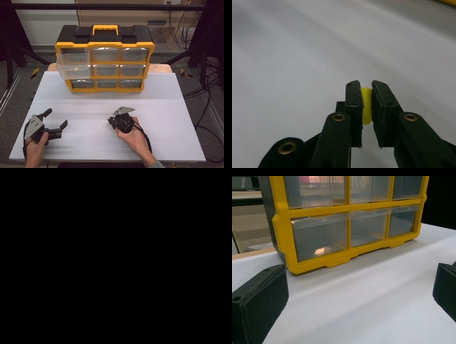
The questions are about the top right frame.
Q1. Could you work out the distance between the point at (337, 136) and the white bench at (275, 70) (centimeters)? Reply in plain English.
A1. Between the point at (337, 136) and the white bench at (275, 70), the distance is 14.6 cm.

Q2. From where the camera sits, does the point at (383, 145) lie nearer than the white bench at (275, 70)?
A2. Yes

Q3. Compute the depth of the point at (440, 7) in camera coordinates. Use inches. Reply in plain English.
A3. In this image, the depth of the point at (440, 7) is roughly 7.7 in.

